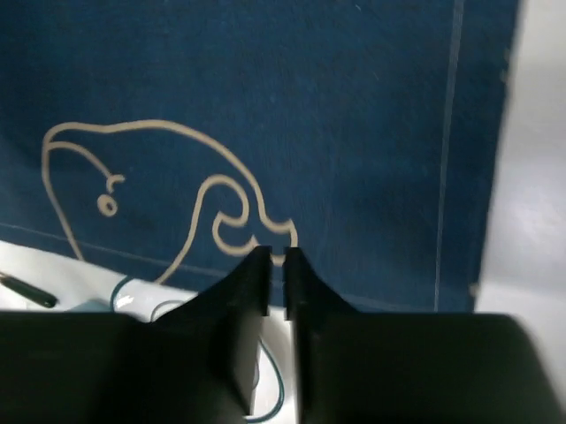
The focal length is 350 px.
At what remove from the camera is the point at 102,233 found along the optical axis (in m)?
0.298

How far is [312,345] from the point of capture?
45mm

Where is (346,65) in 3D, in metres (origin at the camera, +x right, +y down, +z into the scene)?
(0.026, -0.067, 0.160)

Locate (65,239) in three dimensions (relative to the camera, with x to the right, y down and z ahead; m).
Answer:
(-0.212, 0.029, 0.324)

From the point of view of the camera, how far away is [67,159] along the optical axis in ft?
0.878

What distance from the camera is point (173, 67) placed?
19.4 cm

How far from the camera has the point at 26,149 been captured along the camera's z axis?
0.282m

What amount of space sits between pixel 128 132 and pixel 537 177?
0.234 metres

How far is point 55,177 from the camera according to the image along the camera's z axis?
285 millimetres

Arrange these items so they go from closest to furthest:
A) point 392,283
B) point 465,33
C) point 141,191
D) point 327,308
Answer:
point 327,308 → point 465,33 → point 392,283 → point 141,191

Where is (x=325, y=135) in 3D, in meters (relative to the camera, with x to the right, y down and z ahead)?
(0.018, -0.038, 0.180)

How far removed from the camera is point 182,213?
0.248m

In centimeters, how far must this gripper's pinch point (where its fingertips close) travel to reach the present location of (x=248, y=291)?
5.3

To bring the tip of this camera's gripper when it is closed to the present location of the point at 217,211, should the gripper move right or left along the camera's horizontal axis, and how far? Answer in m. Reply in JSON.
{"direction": "left", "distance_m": 0.043}

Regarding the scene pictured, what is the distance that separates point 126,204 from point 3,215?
186 millimetres

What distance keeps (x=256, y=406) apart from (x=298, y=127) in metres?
0.264

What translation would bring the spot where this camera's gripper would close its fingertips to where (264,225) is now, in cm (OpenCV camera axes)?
(-1.1, -0.9, 7.5)

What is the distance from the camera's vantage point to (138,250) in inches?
11.37

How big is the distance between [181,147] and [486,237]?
182mm

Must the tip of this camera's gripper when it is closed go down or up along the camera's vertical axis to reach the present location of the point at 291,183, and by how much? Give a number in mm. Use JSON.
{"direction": "up", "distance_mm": 34}

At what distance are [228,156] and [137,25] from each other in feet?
0.284

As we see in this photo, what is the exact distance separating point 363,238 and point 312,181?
0.145 ft

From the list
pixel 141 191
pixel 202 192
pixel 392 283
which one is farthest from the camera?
pixel 141 191

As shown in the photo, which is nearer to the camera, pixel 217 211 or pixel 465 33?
pixel 465 33

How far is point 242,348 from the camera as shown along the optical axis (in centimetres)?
8.6

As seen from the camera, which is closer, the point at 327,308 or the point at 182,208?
the point at 327,308

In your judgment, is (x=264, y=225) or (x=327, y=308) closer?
(x=327, y=308)
